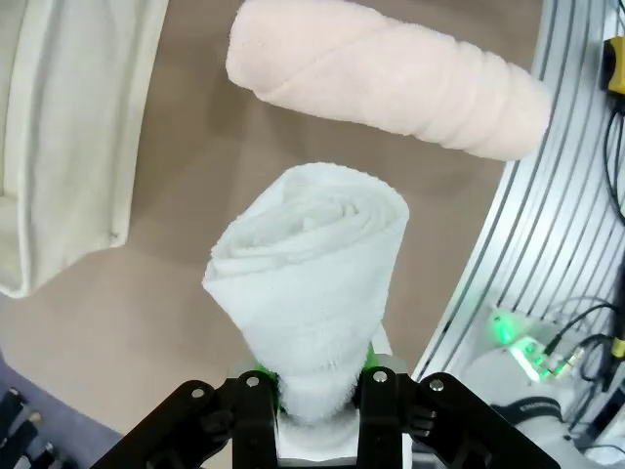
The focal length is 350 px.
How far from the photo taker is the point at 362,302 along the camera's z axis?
0.339 ft

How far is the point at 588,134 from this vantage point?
1.182ft

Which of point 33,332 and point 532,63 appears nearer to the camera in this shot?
point 532,63

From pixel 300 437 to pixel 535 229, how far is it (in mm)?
424

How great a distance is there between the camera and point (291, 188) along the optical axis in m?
0.12

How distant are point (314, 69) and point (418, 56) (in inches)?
2.45

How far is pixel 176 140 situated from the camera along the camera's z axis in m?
0.28

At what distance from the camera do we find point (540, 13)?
0.21 m

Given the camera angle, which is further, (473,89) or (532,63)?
(532,63)

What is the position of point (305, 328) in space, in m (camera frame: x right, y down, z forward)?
(-0.002, 0.025, 0.100)

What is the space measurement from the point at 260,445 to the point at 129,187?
10.88 inches

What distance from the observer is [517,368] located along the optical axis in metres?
0.40

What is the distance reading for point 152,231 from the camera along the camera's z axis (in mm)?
307

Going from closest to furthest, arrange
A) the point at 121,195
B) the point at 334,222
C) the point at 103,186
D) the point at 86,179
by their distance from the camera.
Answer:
the point at 334,222 < the point at 86,179 < the point at 103,186 < the point at 121,195

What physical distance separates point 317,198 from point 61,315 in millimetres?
409

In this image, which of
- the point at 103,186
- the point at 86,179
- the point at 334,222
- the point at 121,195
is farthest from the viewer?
the point at 121,195

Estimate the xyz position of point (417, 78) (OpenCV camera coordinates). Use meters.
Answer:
(0.062, -0.094, 0.187)

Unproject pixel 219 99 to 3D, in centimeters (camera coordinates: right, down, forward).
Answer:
(-7.6, -11.5, 26.7)

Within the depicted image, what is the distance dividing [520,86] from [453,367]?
0.40 meters

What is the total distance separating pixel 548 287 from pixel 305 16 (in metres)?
0.46

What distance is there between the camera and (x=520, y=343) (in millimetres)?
427

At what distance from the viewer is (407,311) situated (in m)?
0.30
